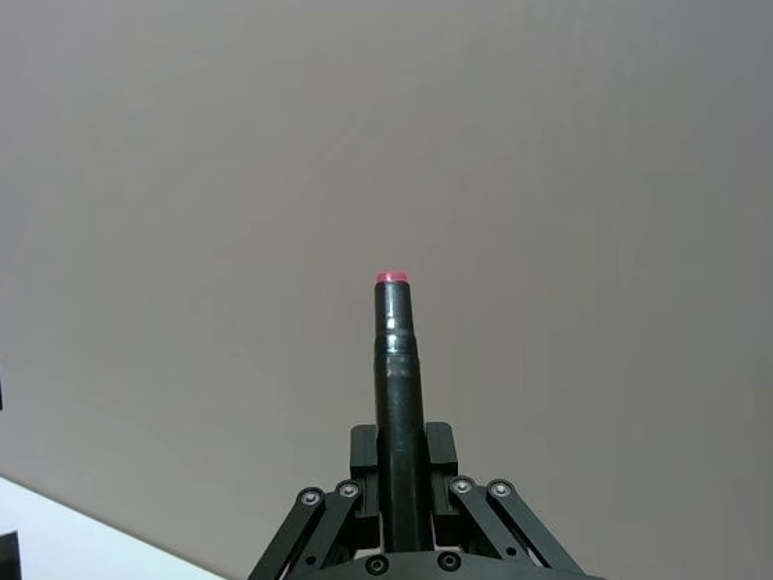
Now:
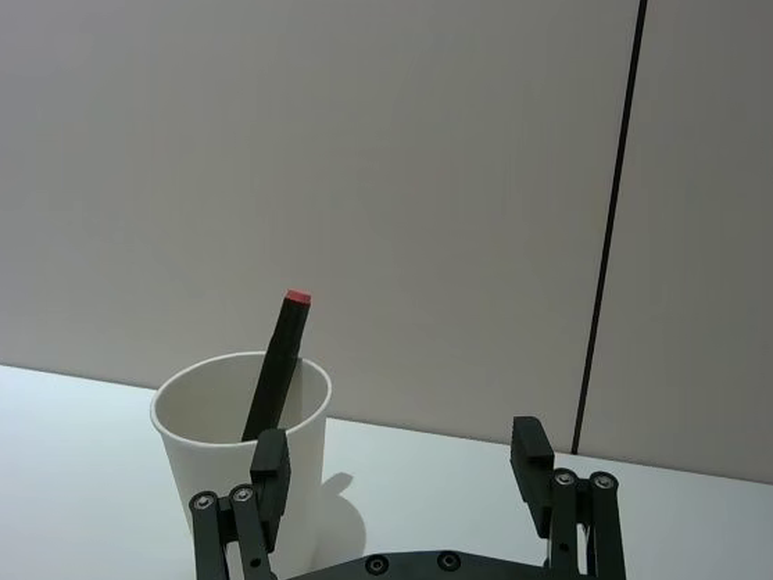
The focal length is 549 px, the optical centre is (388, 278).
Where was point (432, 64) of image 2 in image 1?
[741, 200]
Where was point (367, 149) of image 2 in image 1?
[607, 304]
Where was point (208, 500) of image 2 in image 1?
on the gripper
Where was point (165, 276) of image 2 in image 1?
[267, 420]
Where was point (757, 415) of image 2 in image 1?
out of view
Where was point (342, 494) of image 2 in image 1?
out of view
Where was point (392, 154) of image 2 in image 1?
[646, 318]
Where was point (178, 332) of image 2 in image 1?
[265, 498]
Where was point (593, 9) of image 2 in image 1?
out of view
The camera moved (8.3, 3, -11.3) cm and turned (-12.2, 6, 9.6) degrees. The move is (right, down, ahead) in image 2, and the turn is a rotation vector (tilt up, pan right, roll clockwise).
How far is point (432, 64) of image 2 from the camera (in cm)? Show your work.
Same point in image 1: (741, 200)
Lens distortion: small
Without the rotation = (741, 200) rotated by (12.2, -6, -9.6) degrees = (657, 29)
Parallax in x = 657 - 432 = 225 px
Pixels from centre = 657 - 388 = 269 px
Depth = (focal length * move right - pixels from centre * move ahead) / parallax = (549 * 8.3 - 269 * (-11.3)) / 225 = (4556.7 - (-3039.7)) / 225 = 7596.4 / 225 = 33.8 cm
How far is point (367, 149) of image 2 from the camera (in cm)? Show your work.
Same point in image 1: (607, 304)
Lens distortion: small
Without the rotation = (607, 304) rotated by (12.2, -6, -9.6) degrees = (538, 156)
Parallax in x = 538 - 367 = 171 px
Pixels from centre = 538 - 388 = 150 px
Depth = (focal length * move right - pixels from centre * move ahead) / parallax = (549 * 8.3 - 150 * (-11.3)) / 171 = (4556.7 - (-1695)) / 171 = 6251.7 / 171 = 36.6 cm
